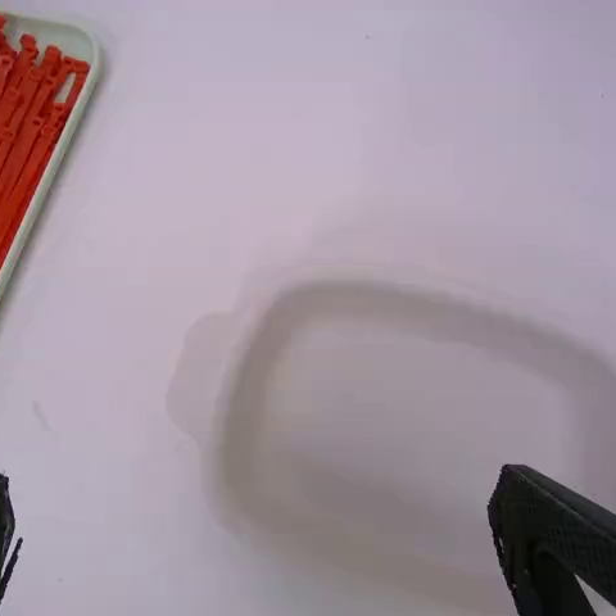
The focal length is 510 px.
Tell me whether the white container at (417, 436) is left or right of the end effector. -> right
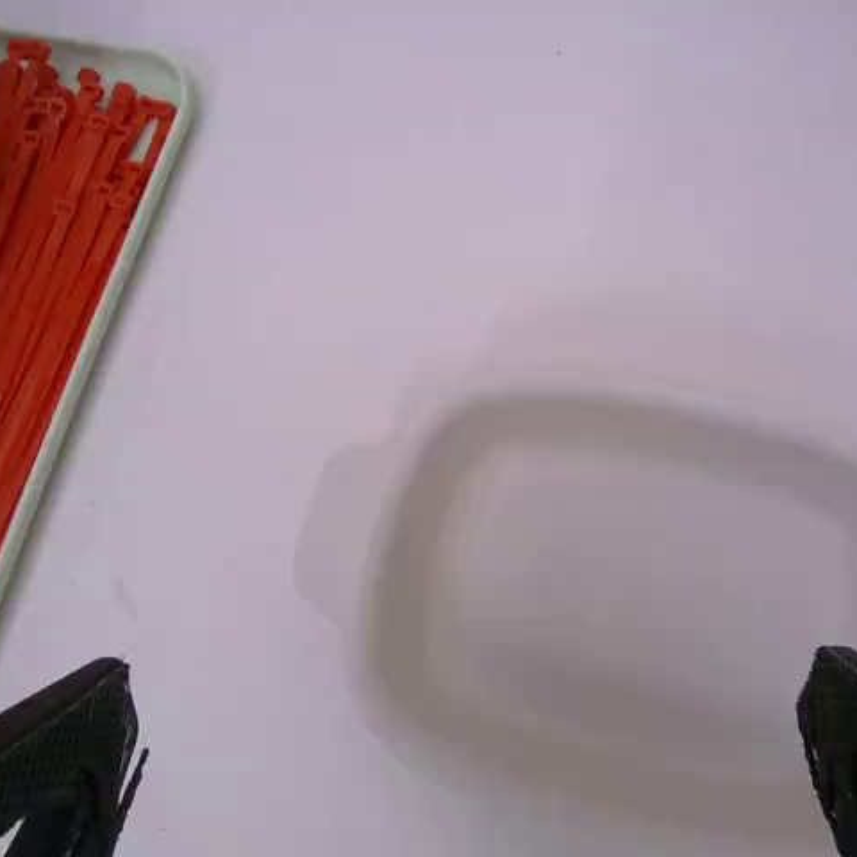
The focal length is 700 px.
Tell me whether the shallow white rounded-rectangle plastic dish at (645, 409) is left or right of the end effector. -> right
